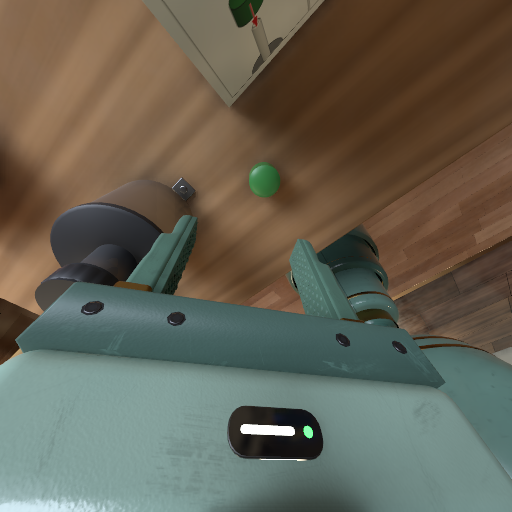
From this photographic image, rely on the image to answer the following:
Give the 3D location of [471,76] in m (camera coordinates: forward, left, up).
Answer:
(0.237, -0.244, 0.203)

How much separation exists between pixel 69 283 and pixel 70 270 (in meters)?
0.01

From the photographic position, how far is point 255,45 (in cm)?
19.3

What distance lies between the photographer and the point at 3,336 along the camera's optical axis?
1.62 meters

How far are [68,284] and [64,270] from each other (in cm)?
1.4

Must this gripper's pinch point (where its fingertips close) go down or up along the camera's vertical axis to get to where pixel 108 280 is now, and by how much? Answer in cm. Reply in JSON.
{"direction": "down", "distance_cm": 3.2}

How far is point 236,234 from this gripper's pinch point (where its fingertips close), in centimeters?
18.4

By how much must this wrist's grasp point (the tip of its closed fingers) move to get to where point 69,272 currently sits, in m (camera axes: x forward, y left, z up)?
(0.006, 0.135, -0.024)

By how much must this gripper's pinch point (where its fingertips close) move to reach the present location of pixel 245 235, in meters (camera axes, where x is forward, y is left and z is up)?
(0.182, 0.010, 0.021)

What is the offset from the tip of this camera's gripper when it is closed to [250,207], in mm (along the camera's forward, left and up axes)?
(157, 1, 60)

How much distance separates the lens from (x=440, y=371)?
0.28 m

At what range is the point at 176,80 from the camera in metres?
0.23

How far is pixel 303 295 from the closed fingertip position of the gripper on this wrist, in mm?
57

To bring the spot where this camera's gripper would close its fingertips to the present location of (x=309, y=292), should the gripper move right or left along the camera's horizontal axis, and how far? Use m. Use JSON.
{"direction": "right", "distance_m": 0.037}

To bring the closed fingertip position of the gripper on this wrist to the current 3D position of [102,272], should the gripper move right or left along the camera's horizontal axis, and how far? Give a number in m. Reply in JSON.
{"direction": "left", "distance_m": 0.120}

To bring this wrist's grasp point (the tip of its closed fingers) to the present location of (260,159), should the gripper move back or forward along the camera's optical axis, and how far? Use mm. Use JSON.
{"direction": "forward", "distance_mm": 123}

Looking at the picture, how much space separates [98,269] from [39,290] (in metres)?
0.04

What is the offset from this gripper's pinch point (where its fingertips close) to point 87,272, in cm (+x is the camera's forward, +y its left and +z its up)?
(1.2, 12.5, -2.5)

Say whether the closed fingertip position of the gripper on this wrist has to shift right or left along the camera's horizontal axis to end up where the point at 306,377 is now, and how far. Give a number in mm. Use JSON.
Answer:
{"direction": "right", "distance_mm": 19}

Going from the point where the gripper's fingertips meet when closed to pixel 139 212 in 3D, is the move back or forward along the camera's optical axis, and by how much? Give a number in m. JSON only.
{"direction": "forward", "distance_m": 0.055}
